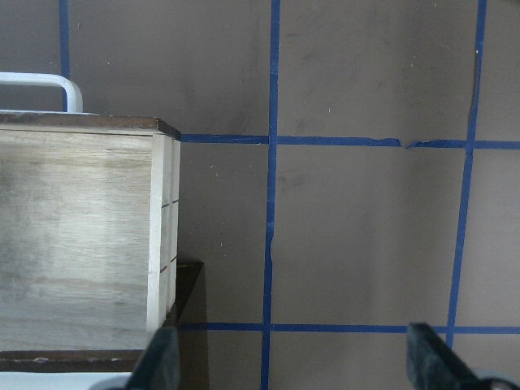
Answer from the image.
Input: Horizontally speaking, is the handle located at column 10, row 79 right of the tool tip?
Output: no
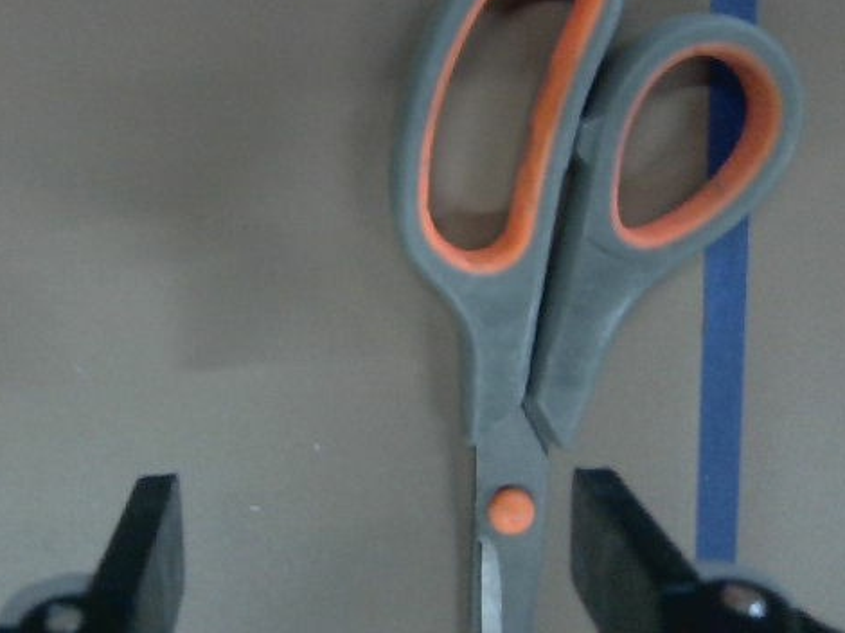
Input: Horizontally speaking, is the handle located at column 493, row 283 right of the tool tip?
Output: yes
